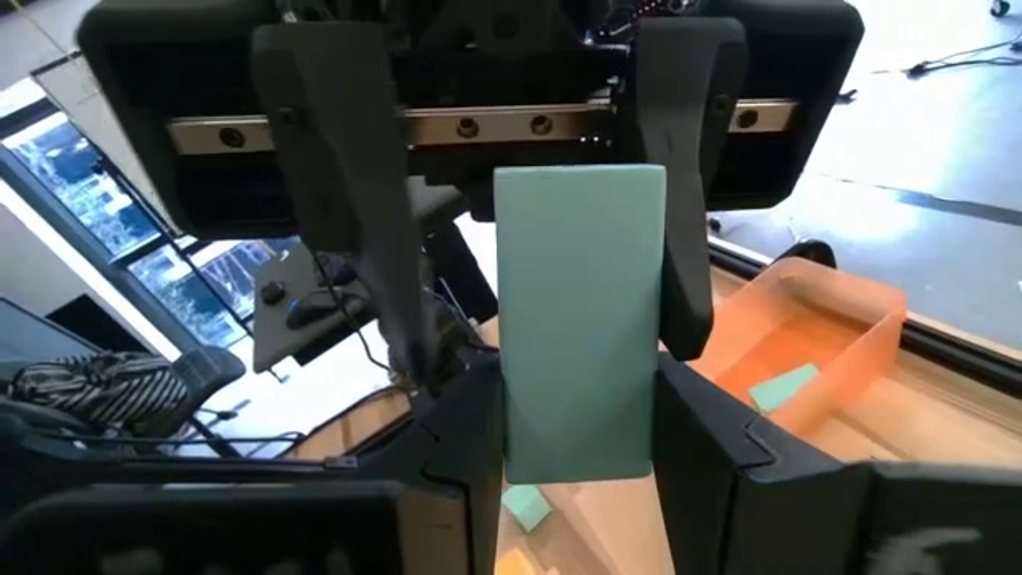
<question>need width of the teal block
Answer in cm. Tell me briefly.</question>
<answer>About 2.9 cm.</answer>
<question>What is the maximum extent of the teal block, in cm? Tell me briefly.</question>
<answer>Somewhere around 6.1 cm.</answer>
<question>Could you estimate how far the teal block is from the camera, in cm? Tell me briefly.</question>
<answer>Close to 9.5 cm.</answer>
